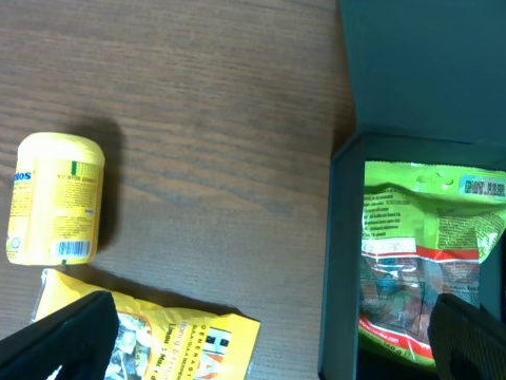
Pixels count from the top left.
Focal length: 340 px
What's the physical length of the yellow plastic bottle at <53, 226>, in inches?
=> about 3.5 inches
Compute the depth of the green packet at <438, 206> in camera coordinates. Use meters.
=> about 0.263 meters
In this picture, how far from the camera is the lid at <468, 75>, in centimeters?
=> about 26.4 centimeters
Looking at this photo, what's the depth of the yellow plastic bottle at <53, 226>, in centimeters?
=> about 23.1 centimeters
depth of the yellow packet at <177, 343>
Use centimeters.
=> about 25.0 centimeters
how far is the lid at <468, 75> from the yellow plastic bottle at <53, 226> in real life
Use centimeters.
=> about 32.4 centimeters
